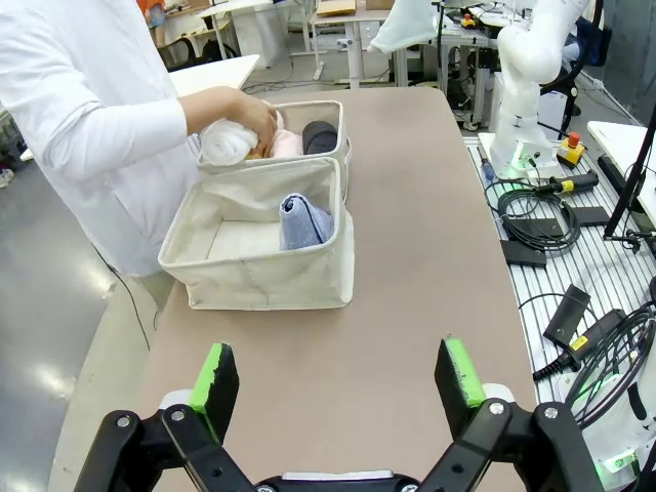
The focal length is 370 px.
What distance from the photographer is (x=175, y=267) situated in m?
0.515

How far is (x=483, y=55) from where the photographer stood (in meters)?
2.151

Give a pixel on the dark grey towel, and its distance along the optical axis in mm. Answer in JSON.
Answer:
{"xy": [319, 136], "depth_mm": 754}

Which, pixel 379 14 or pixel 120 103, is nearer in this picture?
pixel 120 103

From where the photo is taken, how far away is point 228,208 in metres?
0.698

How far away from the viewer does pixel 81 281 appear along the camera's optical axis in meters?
1.951

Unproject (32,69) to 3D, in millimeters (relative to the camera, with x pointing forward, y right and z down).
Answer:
(374, -437, -269)

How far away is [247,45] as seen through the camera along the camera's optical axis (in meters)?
3.662

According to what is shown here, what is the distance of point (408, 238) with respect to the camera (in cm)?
65.6

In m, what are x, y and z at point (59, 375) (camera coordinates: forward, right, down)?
(1.517, -1.407, 0.660)

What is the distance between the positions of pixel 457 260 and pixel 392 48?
1.746ft

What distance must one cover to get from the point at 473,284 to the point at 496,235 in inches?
5.06

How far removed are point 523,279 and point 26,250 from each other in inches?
126.02

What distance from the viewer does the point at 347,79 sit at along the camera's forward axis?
3561 mm

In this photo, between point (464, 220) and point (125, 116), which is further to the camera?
point (464, 220)

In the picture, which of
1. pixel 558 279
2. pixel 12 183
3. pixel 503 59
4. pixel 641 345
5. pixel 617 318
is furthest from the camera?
pixel 12 183

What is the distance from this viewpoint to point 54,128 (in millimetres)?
409

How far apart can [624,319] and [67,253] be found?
2.888m
